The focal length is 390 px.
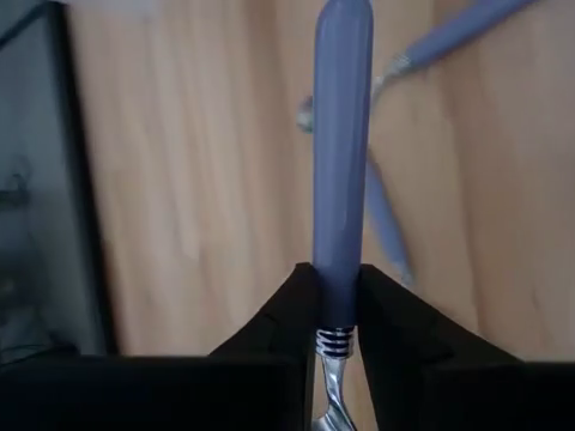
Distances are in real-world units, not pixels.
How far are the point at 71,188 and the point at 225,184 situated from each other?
8.79 inches

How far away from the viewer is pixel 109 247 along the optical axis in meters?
0.441

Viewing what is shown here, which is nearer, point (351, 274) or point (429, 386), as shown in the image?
point (429, 386)

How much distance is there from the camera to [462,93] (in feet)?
0.717

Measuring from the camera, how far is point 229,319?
34.3cm

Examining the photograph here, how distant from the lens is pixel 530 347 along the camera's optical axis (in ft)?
0.683

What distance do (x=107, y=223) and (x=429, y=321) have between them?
0.433m

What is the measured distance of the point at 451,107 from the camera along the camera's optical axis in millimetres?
223

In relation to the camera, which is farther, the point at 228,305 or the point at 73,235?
the point at 73,235

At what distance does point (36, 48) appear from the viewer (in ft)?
1.538

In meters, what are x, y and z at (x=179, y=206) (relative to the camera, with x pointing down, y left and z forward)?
(-0.008, 0.101, 0.367)

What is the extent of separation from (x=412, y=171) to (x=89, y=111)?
0.370m

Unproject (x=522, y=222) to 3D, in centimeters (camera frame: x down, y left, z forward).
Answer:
(0.4, -13.0, 20.6)

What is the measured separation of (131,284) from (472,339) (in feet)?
1.360

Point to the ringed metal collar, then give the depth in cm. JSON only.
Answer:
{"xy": [336, 344], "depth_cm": 9.8}

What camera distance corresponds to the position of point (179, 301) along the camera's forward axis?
1.246 ft

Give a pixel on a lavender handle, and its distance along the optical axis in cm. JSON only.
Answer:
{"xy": [340, 132], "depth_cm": 9.3}

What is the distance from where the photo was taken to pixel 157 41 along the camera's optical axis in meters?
0.365
